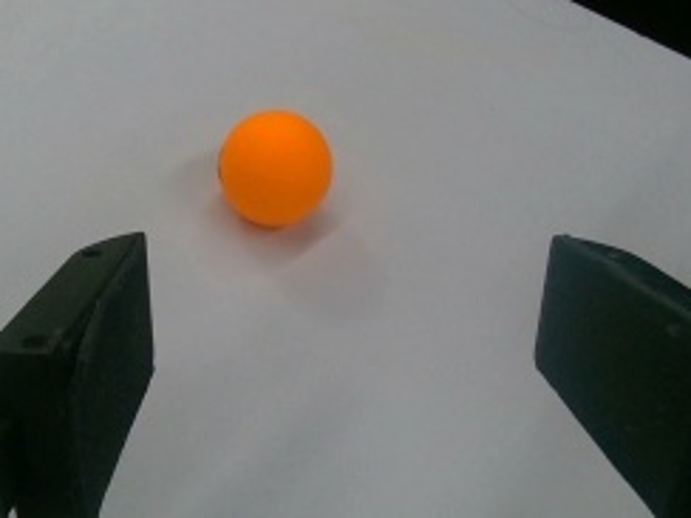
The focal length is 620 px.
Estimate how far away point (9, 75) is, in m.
0.26
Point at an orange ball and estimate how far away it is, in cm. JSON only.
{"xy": [276, 168], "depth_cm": 20.3}
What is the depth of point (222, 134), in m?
0.26
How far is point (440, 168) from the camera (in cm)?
26.4
